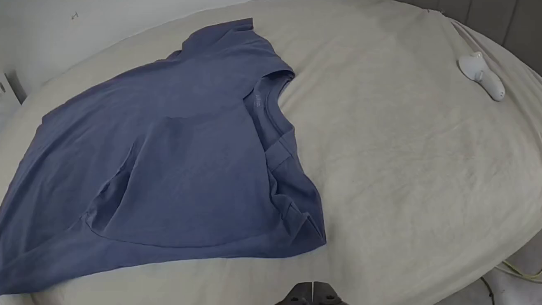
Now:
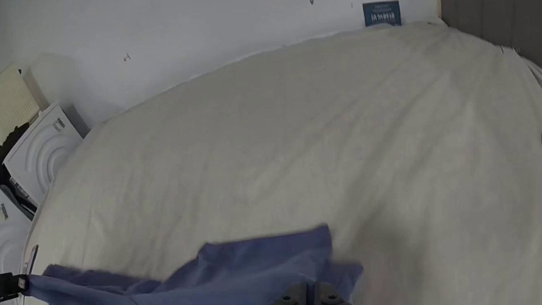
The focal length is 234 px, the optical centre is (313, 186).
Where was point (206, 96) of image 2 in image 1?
[150, 41]
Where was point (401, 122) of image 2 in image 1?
[331, 43]
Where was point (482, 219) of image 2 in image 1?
[404, 97]
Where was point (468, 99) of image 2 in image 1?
[392, 34]
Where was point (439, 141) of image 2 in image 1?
[364, 54]
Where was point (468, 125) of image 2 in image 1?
[390, 48]
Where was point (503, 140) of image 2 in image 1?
[422, 58]
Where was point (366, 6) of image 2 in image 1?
out of view
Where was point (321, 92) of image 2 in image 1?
[261, 28]
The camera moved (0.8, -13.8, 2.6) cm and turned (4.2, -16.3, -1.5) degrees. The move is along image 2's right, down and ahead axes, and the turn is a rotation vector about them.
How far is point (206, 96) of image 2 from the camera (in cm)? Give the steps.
In image 1: (150, 41)
Lens distortion: too large to triangulate
Estimated depth ≈ 63.7 cm
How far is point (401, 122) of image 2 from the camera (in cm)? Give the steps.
In image 1: (331, 43)
Lens distortion: too large to triangulate
Estimated depth ≈ 36.4 cm
